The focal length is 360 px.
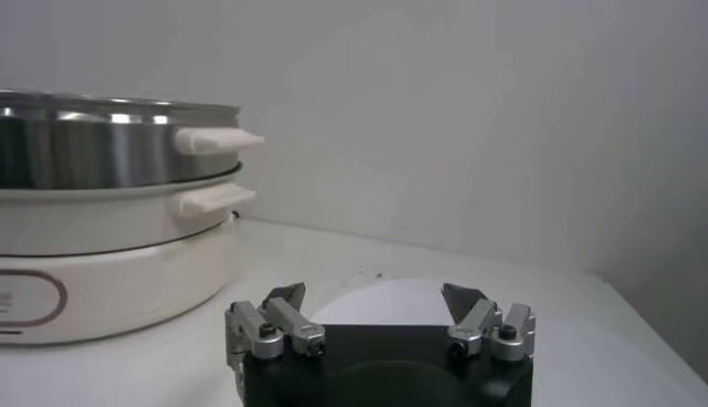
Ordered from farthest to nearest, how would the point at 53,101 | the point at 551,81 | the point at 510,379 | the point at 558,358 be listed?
the point at 551,81, the point at 558,358, the point at 53,101, the point at 510,379

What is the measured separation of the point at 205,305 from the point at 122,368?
0.367 ft

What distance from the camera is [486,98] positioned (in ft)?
1.87

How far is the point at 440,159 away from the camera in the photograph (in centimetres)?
61.1

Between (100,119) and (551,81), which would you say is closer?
(100,119)

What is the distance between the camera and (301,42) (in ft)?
2.07

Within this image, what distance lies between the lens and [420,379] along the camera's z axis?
131mm

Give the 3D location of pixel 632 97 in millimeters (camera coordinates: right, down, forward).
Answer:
(396, -155, 518)

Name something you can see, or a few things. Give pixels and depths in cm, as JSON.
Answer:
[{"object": "steamer", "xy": [100, 144], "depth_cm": 29.1}]

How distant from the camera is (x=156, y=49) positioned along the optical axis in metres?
0.71

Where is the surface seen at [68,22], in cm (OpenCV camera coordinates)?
(-61.1, -38.4, 75.7)

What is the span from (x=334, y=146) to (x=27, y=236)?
1.467ft

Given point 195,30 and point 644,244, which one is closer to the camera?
point 644,244

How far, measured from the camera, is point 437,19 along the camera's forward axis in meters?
0.56

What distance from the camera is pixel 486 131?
582 millimetres

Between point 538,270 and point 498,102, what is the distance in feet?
0.91

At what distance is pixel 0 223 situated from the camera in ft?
0.94

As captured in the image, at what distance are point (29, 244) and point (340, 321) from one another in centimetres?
27.7
